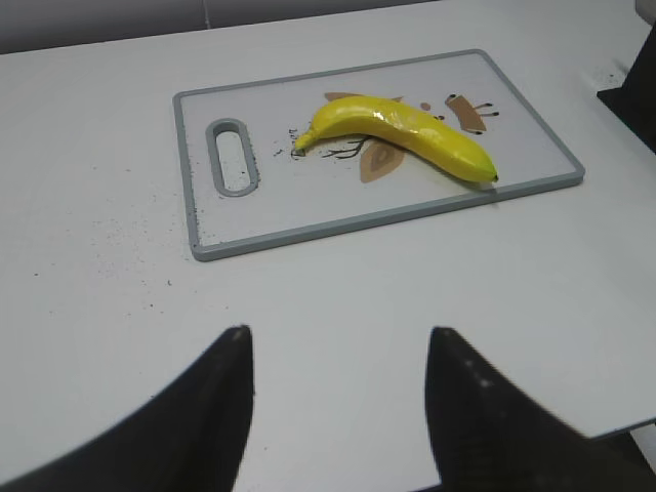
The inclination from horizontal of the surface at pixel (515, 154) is 2°.
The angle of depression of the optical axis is 52°.
